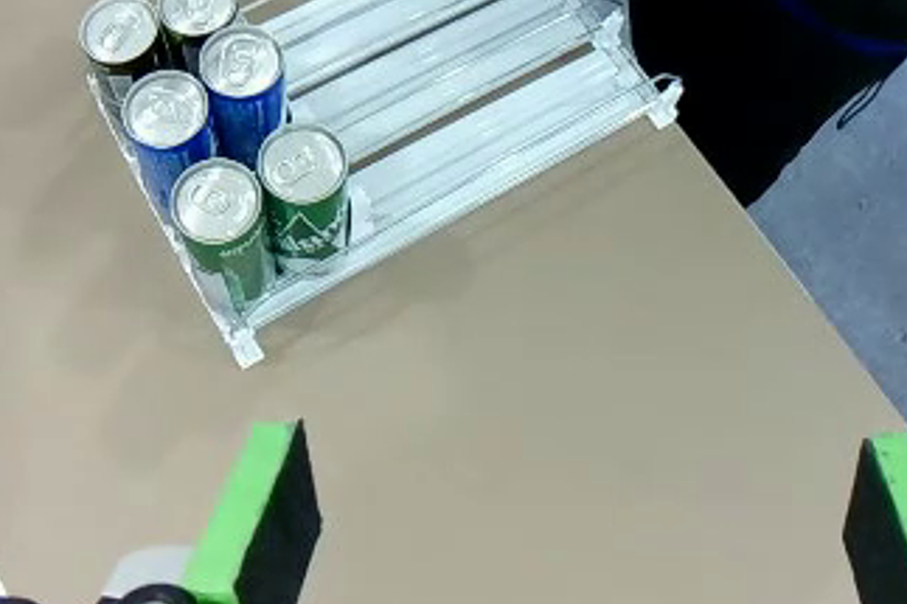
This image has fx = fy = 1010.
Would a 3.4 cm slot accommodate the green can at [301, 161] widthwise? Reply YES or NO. NO.
